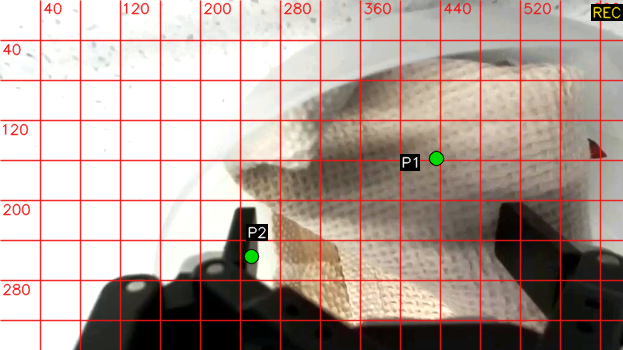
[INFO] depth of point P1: 0.159 metres
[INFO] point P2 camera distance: 0.137 metres
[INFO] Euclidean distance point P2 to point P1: 0.072 metres
